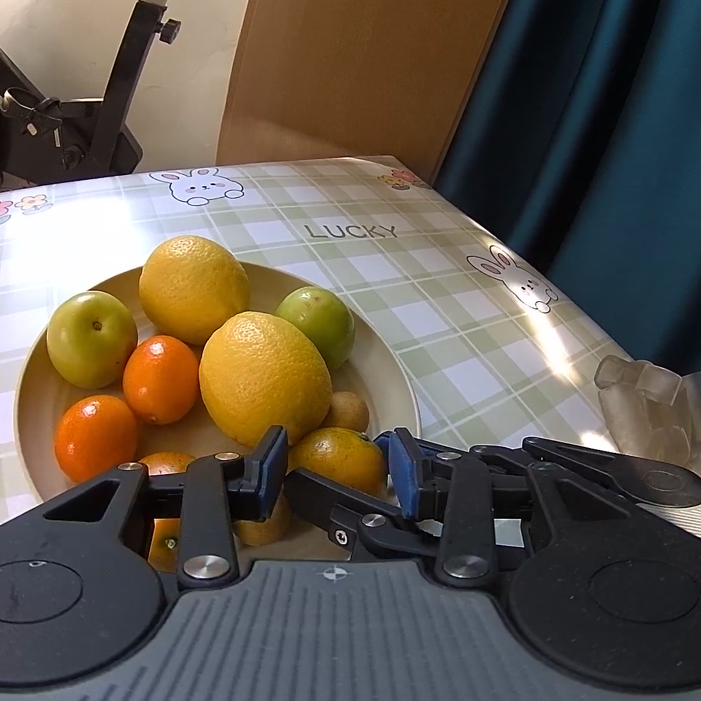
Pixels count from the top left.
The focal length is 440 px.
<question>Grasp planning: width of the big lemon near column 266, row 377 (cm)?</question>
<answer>5</answer>
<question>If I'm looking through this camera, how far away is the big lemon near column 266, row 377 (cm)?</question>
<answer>17</answer>
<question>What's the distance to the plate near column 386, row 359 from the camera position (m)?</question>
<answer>0.24</answer>
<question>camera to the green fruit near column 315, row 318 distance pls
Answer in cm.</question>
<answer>22</answer>
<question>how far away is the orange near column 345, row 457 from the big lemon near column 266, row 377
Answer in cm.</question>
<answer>4</answer>
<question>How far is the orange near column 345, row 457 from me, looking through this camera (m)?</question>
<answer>0.16</answer>
